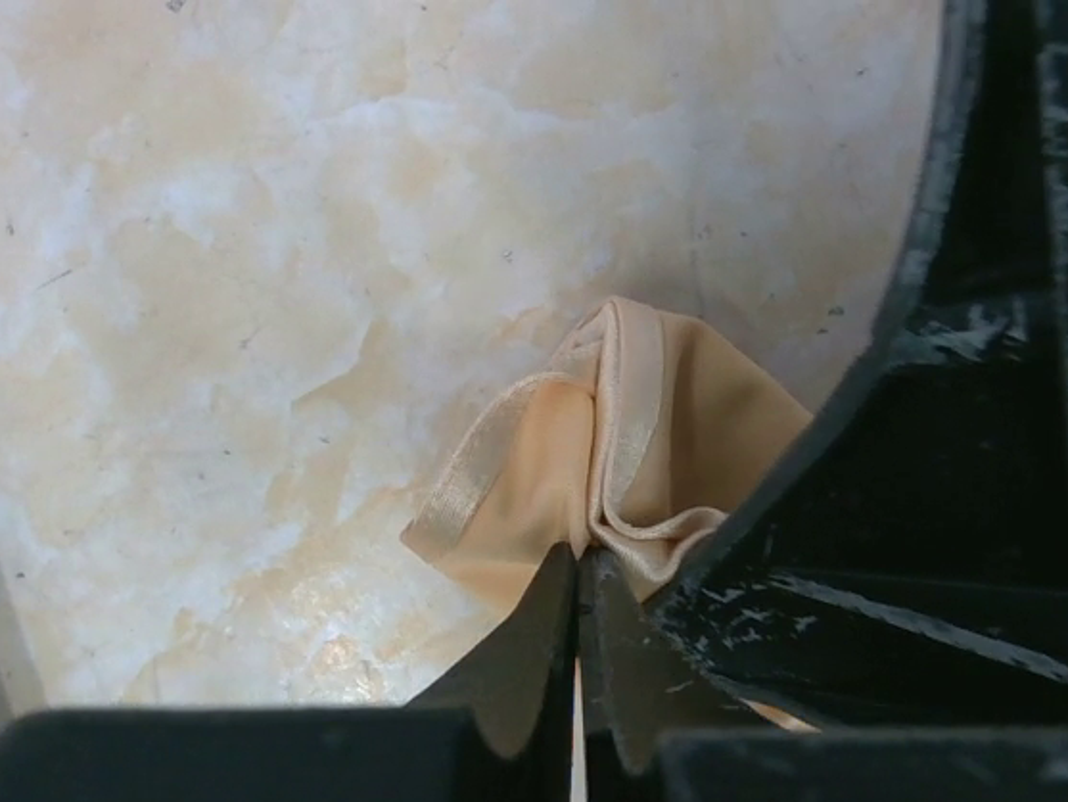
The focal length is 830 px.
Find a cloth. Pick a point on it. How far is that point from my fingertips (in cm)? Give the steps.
Where the fingertips would meet: at (581, 568), depth ≈ 14.9 cm
Cloth: at (626, 442), depth ≈ 14.4 cm
Forward = object depth - fingertip depth = 14.4 - 14.9 = -0.5 cm
Right of the fingertips ≈ 0.8 cm
Down from the fingertips ≈ -2.2 cm
Distance = √(forward² + right² + down²) = √((-0.5)² + 0.8² + (-2.2)²) = 2.4 cm
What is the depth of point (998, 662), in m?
0.10
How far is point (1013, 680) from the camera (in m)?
0.10
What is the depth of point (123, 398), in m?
0.19
